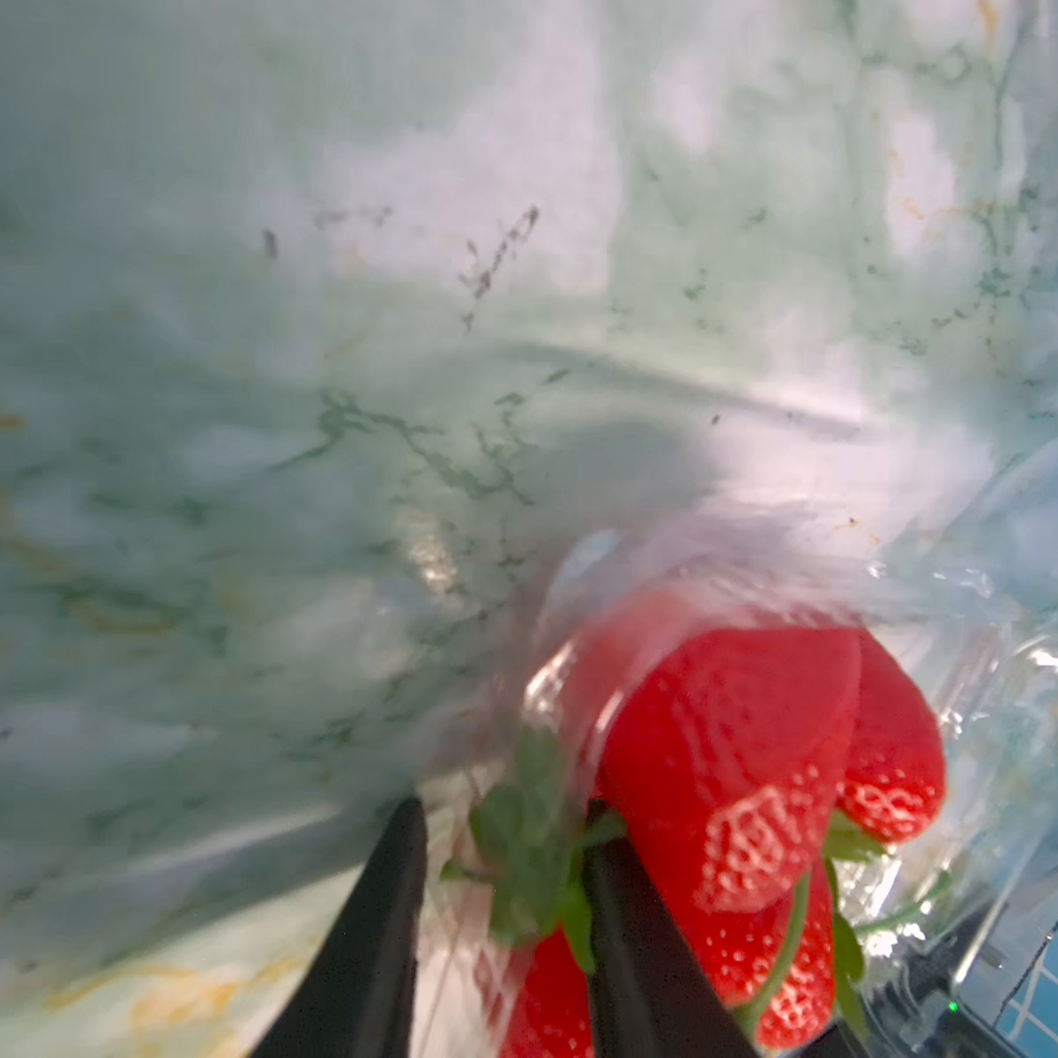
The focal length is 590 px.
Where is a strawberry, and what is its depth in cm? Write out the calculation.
Position in the image: (897, 765)
Edge pixels: (886, 842), (905, 674)
Apparent size = √((905 − 886)² + (842 − 674)²) = 169 px
Real size ≈ 3.0 cm
Depth = focal length × real size ÷ apparent size = 590 × 3.0 ÷ 169 = 10.5 cm
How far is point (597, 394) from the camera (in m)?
0.08
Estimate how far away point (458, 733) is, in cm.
9.6
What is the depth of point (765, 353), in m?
0.10
